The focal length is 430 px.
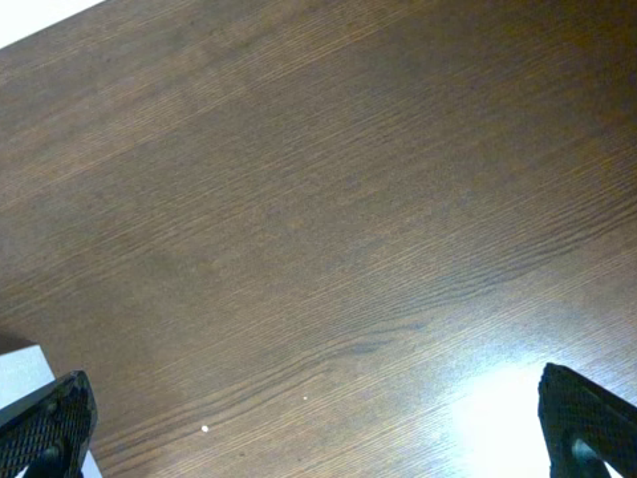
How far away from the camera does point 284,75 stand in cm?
41.8

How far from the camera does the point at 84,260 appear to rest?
0.40m

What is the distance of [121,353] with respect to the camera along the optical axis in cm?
39.5

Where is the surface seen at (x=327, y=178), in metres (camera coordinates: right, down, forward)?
(0.008, -0.058, 0.413)

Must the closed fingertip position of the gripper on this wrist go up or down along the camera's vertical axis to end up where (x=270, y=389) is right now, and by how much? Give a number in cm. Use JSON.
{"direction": "down", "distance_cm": 10.6}

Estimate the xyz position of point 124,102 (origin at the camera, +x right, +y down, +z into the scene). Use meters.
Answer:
(-0.190, -0.133, 0.409)

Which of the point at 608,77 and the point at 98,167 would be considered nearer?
the point at 98,167

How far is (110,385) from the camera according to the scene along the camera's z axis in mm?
392

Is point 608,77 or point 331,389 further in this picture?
point 608,77

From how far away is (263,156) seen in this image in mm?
412

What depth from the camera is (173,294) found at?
400 millimetres

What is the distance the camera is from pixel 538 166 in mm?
423

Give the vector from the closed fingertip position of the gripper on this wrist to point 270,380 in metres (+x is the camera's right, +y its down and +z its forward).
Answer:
(-0.041, 0.097, 0.305)

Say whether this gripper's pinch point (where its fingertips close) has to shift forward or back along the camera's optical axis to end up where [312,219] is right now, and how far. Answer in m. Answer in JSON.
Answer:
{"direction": "forward", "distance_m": 0.316}

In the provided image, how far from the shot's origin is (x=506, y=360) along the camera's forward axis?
1.346ft

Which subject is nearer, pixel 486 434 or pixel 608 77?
pixel 486 434

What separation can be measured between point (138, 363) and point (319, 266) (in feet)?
0.63

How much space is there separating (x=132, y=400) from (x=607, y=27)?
587 millimetres

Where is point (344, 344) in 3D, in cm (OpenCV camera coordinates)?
(2.4, 9.9, 40.5)

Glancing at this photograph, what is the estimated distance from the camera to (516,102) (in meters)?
0.43

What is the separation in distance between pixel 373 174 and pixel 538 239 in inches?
6.65

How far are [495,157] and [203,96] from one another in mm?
289

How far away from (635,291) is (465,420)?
0.20 m

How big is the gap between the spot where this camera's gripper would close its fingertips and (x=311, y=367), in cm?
31.9

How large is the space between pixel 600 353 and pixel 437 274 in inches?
6.73
